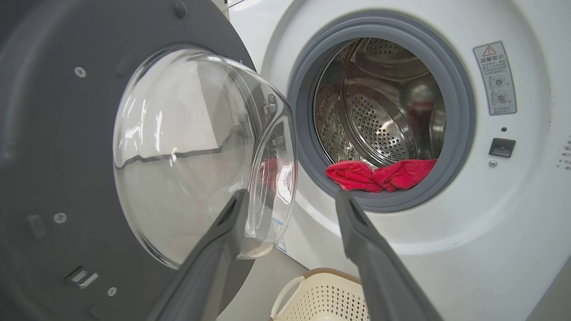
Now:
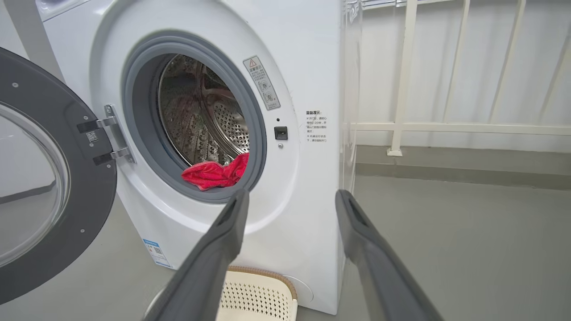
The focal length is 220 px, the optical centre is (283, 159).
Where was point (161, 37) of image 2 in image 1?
[358, 17]
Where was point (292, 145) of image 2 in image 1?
[515, 165]
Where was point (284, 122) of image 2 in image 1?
[513, 134]
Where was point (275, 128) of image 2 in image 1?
[495, 140]
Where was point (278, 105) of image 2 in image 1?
[513, 110]
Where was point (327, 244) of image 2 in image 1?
[519, 302]
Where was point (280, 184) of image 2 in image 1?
[471, 210]
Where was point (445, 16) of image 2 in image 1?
out of view
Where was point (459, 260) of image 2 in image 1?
out of view
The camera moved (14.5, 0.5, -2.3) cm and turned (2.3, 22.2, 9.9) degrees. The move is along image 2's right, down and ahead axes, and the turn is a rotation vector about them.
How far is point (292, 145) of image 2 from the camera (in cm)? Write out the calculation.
In image 1: (515, 165)
Lens distortion: too large to triangulate
Depth ≈ 35.3 cm
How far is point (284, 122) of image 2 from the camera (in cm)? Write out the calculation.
In image 1: (513, 134)
Lens distortion: too large to triangulate
Depth ≈ 34.3 cm
